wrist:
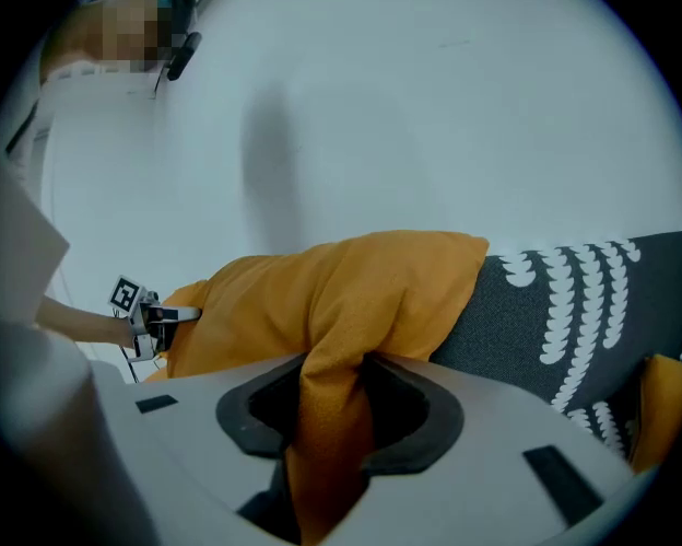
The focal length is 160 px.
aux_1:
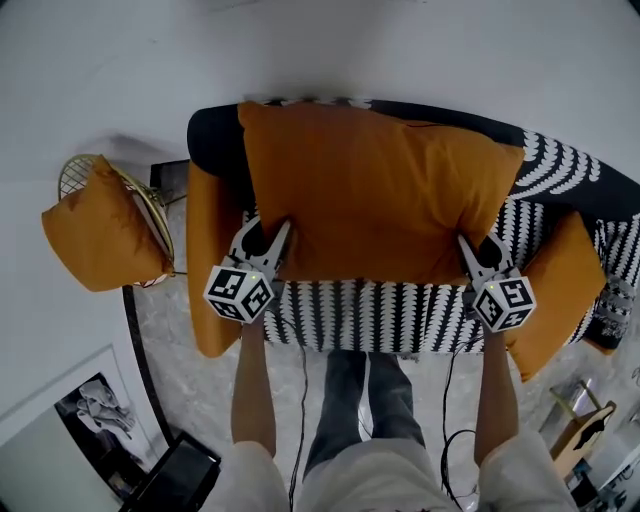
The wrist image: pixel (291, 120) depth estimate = 27.6 centimetres
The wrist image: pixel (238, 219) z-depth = 49.2 centimetres
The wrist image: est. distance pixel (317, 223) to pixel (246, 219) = 28.5 centimetres
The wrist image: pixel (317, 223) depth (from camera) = 34.9 centimetres
